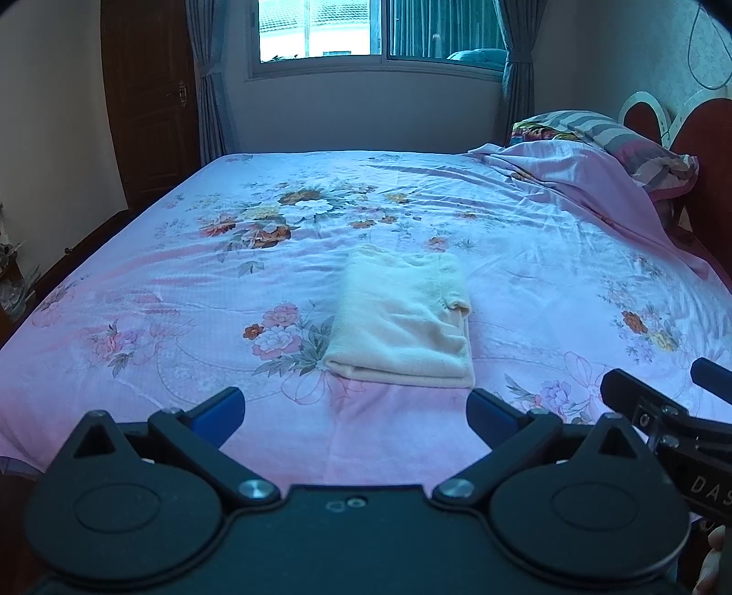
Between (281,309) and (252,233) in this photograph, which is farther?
(252,233)

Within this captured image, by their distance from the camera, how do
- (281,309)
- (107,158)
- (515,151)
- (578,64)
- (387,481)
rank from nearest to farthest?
1. (387,481)
2. (281,309)
3. (515,151)
4. (578,64)
5. (107,158)

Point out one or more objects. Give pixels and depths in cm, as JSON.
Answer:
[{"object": "cream-coloured garment", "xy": [402, 316], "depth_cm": 45.7}, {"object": "rumpled pink cover", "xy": [580, 183], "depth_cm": 81.6}, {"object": "dark door", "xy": [147, 101], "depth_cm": 178.9}, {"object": "floral pink bedsheet", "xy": [183, 284], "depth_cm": 59.1}]

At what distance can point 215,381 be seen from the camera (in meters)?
0.403

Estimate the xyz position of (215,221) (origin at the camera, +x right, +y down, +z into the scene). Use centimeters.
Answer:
(-37.2, -23.1, 81.2)

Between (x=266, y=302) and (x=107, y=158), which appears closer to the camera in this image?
(x=266, y=302)

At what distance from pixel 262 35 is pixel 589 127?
2040 millimetres

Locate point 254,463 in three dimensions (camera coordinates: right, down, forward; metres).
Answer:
(-0.109, 0.161, 0.320)

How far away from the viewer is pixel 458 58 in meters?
1.824

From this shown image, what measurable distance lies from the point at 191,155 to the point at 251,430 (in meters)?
2.335

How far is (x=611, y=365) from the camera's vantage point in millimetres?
406

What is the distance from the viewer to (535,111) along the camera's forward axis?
1676mm

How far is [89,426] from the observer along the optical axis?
0.069 metres

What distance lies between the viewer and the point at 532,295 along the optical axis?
539mm

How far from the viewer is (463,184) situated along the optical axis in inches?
39.38

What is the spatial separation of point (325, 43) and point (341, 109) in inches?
20.63

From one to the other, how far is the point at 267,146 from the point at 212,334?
6.357 ft

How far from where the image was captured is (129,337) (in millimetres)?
474
